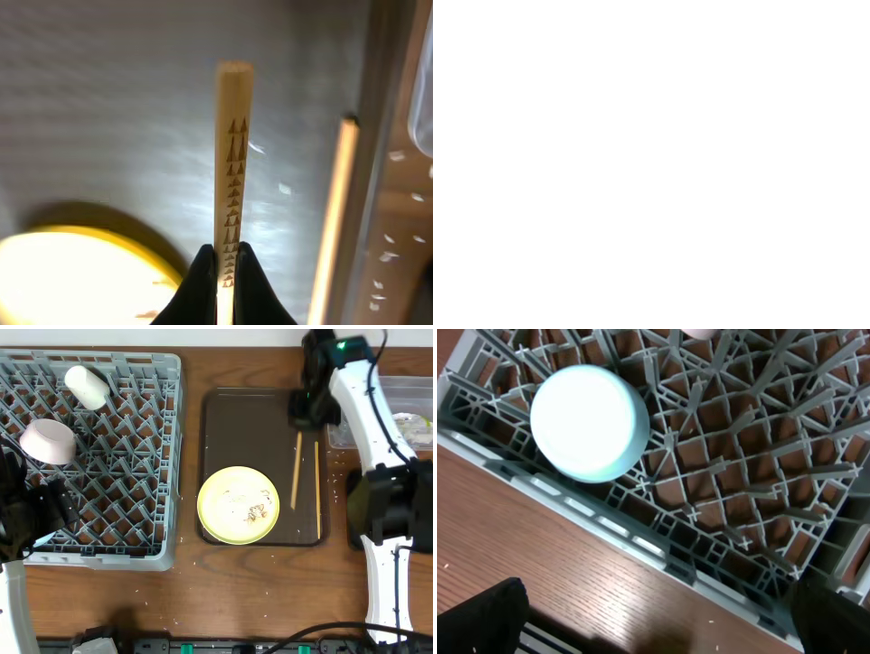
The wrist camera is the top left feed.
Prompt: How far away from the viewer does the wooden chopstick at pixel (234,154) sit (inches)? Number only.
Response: 2.8

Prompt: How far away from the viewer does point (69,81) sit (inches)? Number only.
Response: 7.1

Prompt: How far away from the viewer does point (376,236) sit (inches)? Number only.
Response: 7.6

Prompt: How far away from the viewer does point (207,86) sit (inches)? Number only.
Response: 6.6

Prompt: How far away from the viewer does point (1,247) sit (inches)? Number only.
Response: 9.5

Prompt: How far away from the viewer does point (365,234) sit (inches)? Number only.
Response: 7.6

